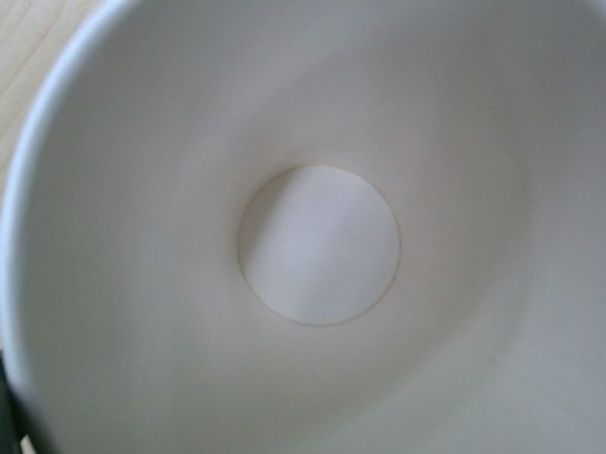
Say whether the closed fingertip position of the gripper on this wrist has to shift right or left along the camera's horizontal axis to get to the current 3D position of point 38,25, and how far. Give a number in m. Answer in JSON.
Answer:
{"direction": "left", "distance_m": 0.106}

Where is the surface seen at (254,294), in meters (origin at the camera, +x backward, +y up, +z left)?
(-0.146, -0.024, 0.017)

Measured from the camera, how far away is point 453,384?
0.328 feet

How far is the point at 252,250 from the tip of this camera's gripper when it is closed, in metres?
0.040

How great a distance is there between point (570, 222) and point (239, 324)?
0.282 ft

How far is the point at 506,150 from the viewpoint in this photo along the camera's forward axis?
3.51 inches

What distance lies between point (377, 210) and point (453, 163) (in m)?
0.049

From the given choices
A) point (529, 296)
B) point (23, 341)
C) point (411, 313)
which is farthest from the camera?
point (411, 313)

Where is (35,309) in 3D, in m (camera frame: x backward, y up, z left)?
(-0.061, -0.013, 0.041)

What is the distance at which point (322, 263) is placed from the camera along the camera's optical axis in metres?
0.150

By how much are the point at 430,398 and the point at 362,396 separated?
0.058 ft

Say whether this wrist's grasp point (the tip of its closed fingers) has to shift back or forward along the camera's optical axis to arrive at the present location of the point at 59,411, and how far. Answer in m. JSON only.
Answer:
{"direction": "back", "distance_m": 0.054}

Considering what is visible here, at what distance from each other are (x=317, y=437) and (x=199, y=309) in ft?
0.135

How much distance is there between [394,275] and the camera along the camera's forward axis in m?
0.150

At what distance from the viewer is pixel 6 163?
0.154m

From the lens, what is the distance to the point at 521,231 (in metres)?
0.094

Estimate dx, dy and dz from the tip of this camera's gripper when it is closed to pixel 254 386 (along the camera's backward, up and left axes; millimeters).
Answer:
(15, -31, 16)

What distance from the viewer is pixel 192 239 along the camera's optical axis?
10.5 cm

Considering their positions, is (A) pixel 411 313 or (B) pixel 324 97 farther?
(A) pixel 411 313

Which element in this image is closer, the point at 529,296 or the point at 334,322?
the point at 529,296

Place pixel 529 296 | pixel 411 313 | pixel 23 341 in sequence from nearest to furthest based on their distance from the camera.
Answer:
pixel 23 341 → pixel 529 296 → pixel 411 313

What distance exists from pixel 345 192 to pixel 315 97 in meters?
0.056

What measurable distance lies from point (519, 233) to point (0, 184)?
0.178m

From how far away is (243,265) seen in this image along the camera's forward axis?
0.147m

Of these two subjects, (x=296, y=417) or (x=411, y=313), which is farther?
(x=411, y=313)

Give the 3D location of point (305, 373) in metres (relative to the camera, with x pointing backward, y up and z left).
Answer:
(-0.117, -0.042, -0.001)

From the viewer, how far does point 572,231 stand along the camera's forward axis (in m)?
0.085
